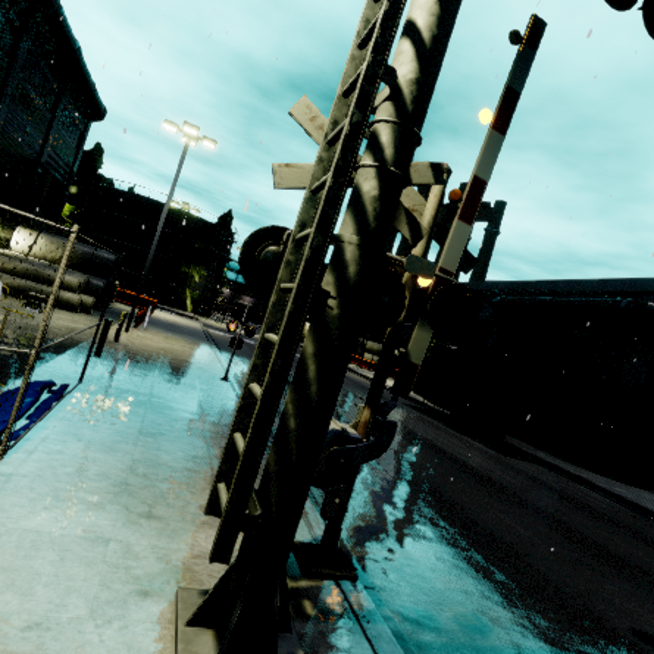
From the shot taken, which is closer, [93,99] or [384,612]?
[384,612]

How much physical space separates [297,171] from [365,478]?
842 centimetres

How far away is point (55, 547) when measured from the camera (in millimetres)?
4653

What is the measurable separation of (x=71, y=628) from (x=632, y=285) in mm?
28566

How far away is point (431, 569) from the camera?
7.20 meters

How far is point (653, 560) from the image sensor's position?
449 inches

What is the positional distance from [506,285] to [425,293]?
1238 inches

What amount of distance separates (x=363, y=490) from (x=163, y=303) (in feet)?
179

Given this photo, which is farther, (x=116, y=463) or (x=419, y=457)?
(x=419, y=457)

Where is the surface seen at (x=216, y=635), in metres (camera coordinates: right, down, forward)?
(-0.90, 2.57, 3.96)

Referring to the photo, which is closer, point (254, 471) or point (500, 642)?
point (254, 471)

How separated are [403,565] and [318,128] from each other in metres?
6.20

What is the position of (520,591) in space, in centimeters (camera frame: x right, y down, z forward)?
(311, 421, 735)

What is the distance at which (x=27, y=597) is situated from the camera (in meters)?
3.90

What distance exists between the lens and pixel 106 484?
6.30 metres

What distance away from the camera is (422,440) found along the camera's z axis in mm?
19145

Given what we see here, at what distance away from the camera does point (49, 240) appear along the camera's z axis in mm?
29726

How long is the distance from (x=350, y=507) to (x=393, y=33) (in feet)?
25.3

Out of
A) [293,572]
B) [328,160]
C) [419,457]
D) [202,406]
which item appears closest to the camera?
[328,160]

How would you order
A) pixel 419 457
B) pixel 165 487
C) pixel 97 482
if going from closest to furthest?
1. pixel 97 482
2. pixel 165 487
3. pixel 419 457

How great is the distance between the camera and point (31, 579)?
13.5ft

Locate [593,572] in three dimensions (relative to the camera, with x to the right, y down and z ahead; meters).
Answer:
(5.40, 4.96, 9.24)

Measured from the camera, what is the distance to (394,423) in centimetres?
553
